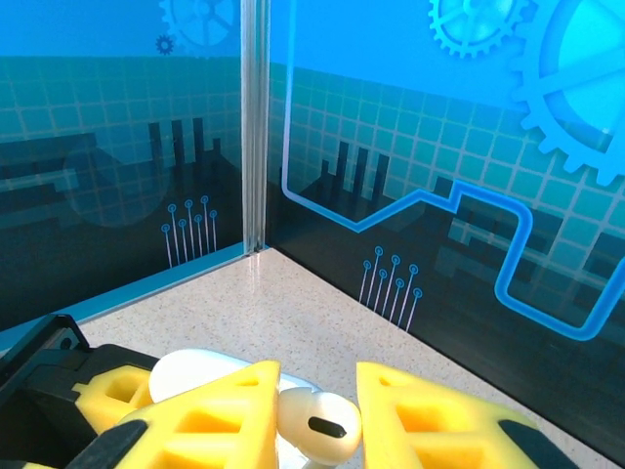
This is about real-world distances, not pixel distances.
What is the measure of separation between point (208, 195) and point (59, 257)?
297mm

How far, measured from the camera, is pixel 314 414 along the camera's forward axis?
0.275ft

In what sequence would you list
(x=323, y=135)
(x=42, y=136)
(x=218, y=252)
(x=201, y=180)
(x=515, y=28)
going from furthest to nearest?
1. (x=218, y=252)
2. (x=201, y=180)
3. (x=323, y=135)
4. (x=42, y=136)
5. (x=515, y=28)

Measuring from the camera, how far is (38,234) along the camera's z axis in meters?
0.61

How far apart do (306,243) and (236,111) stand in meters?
0.31

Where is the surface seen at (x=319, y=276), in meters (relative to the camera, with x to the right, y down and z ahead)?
(0.013, 0.081, 0.827)

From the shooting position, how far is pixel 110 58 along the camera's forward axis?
0.59 meters

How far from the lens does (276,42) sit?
28.54 inches

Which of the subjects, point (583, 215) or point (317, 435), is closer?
point (317, 435)

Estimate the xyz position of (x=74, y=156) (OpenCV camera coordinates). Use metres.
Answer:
(-0.383, -0.131, 0.606)

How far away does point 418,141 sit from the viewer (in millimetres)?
580

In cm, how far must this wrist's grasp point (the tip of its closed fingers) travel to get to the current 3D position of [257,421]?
3.2

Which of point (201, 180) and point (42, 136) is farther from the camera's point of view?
point (201, 180)

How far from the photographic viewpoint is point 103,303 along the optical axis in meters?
0.71

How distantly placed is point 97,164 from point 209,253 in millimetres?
319

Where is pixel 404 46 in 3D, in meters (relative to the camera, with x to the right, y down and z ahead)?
(0.133, -0.280, 0.554)

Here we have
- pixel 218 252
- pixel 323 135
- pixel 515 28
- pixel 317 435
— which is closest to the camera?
pixel 317 435

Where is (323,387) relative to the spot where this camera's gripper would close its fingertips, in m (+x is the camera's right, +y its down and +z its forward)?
(0.013, 0.189, 0.481)

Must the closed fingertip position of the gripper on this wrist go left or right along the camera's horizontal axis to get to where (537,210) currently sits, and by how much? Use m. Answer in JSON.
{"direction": "right", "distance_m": 0.287}

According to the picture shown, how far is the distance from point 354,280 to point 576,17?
0.52m

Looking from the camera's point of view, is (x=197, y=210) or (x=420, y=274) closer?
(x=420, y=274)

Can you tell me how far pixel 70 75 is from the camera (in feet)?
1.84

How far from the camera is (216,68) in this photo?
71.7 cm

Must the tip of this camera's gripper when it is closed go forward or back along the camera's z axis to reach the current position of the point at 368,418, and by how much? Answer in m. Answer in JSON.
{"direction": "back", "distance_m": 0.024}

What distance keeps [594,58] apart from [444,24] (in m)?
0.18

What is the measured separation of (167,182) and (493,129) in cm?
57.3

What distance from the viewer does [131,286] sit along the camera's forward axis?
757mm
